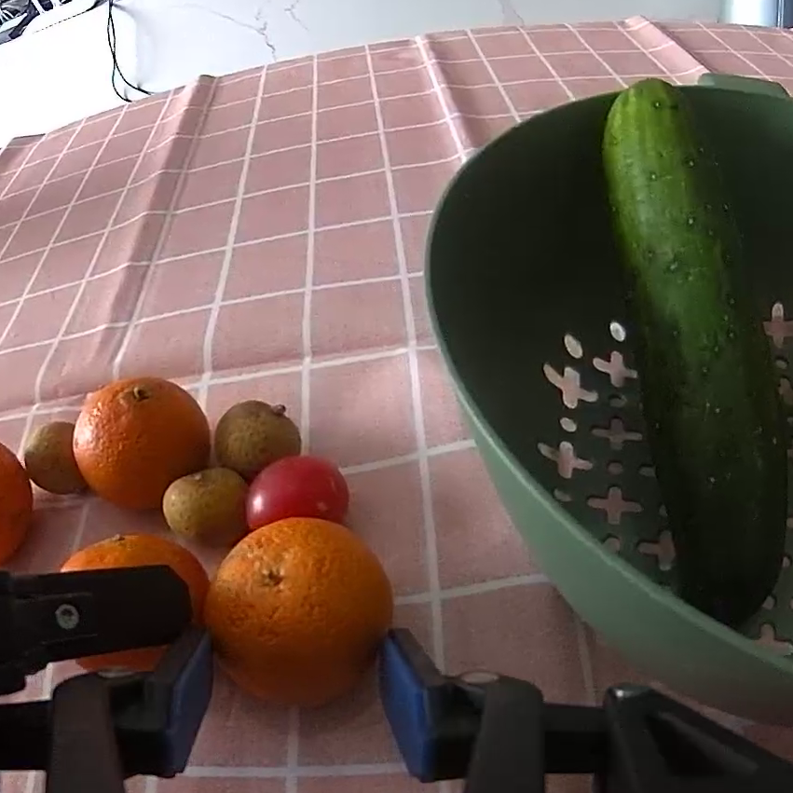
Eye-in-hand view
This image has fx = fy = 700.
Ignoring perspective, the bigger of the cucumber @ column 703, row 352 and the yellow-green fruit @ column 200, row 503 is the cucumber.
To reach the orange @ column 298, row 608, the cucumber @ column 703, row 352 would have to move horizontally in the image, toward the left.
The vertical direction in the picture that takes the orange @ column 298, row 608 to the cucumber @ column 703, row 352 is up.
The cucumber @ column 703, row 352 lies, in relation to the yellow-green fruit @ column 200, row 503, on the right side of it in the image.
The answer for where the cucumber @ column 703, row 352 is vertically in the image relative to the yellow-green fruit @ column 200, row 503 is up.
